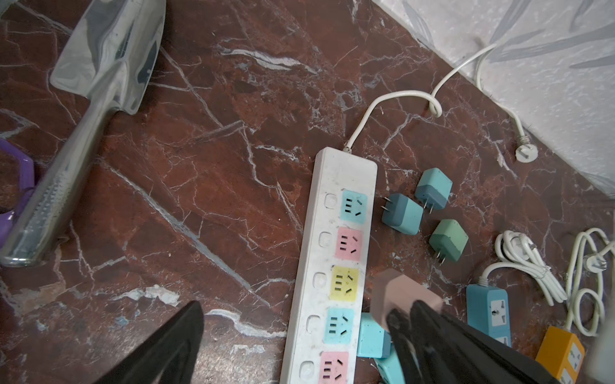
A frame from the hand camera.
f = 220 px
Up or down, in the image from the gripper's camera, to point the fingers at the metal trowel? up
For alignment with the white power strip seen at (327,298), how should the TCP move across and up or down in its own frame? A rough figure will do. right by 0.02 metres, down by 0.12 metres
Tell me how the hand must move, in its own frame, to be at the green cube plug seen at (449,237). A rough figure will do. right by 0.21 metres, down by 0.11 metres, forward by 0.19 metres
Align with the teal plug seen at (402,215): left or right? right
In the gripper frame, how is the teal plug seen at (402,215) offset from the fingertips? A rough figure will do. right by 0.13 metres, down by 0.07 metres, forward by 0.18 metres
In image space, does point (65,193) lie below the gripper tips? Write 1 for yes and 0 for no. 0
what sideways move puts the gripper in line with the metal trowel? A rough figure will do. left by 0.19 metres
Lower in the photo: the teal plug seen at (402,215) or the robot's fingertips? the robot's fingertips
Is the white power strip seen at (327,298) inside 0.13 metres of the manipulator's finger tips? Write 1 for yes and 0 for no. 0
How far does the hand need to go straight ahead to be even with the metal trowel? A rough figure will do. 0.17 metres
